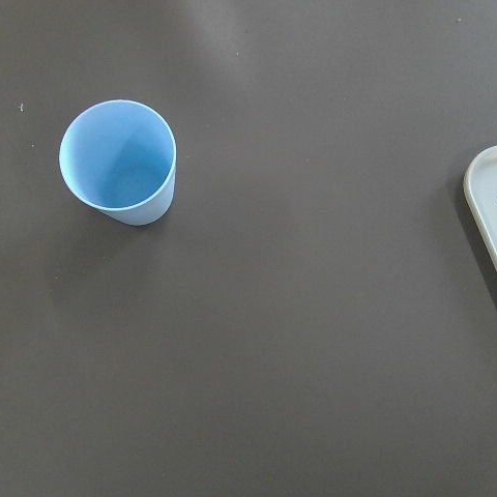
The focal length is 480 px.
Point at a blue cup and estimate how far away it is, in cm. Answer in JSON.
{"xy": [118, 150], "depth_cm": 37.5}
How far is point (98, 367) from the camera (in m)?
0.37
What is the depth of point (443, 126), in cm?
41.3
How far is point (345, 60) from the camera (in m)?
0.42
